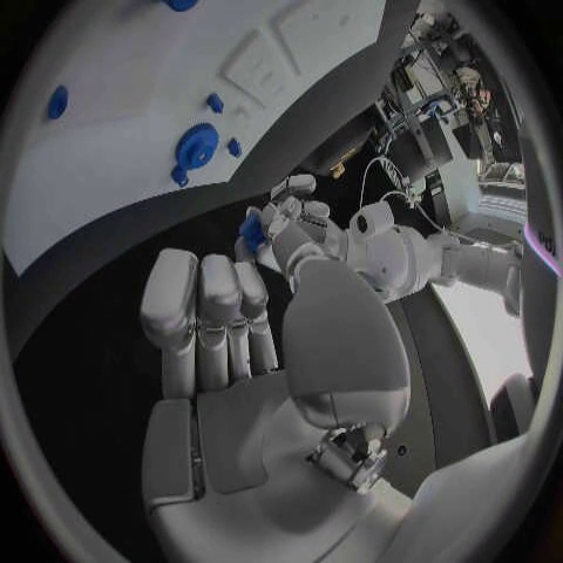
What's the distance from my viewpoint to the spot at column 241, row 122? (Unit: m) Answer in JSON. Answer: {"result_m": 0.187}
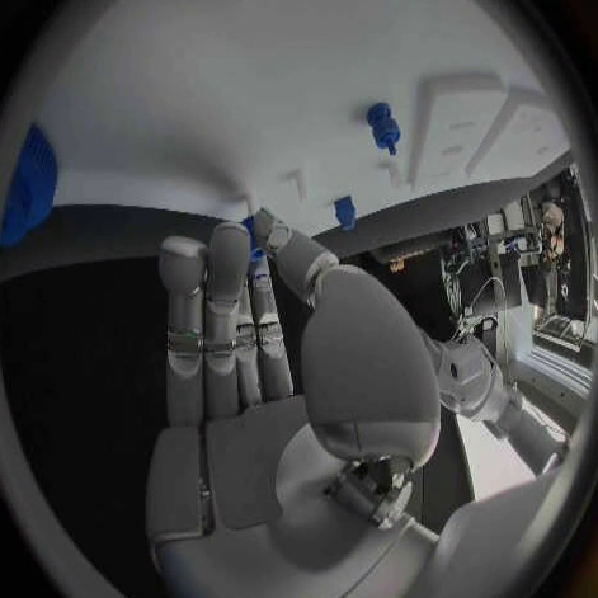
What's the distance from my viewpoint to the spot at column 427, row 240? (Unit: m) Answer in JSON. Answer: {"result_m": 1.064}
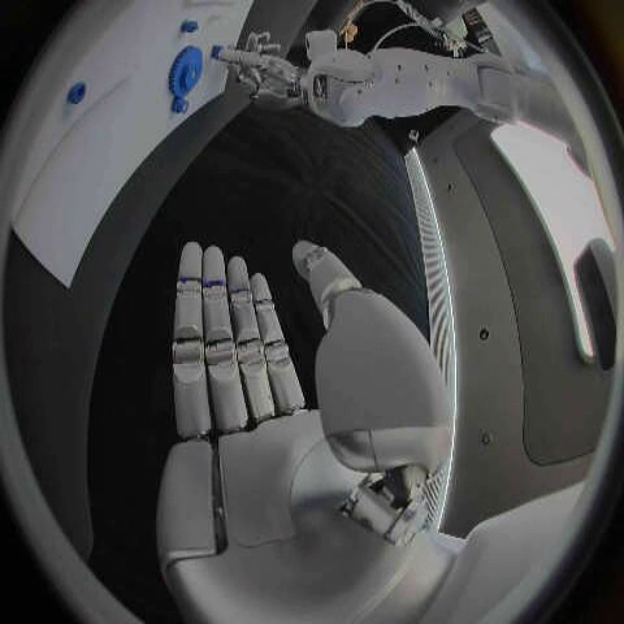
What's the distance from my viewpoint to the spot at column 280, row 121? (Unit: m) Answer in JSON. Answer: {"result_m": 0.898}
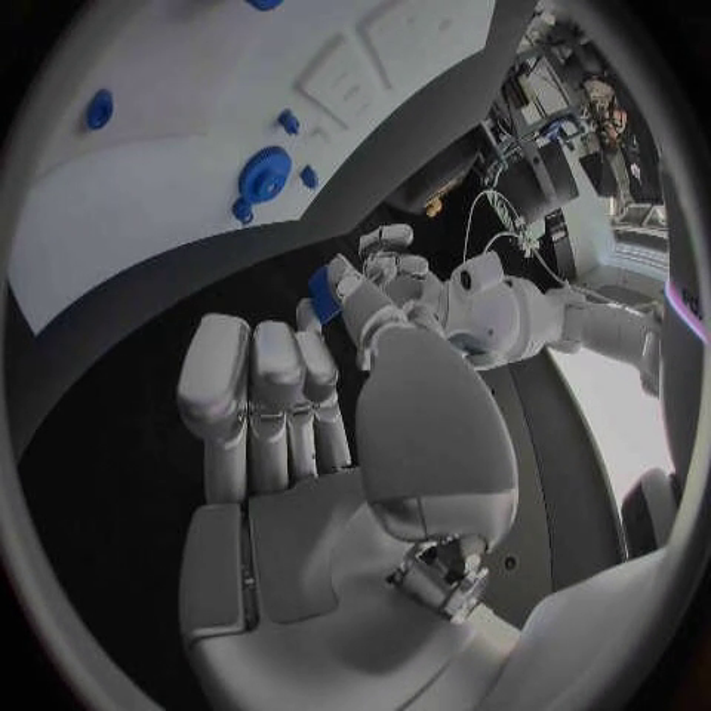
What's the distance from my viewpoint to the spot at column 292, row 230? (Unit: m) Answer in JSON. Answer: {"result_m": 0.370}
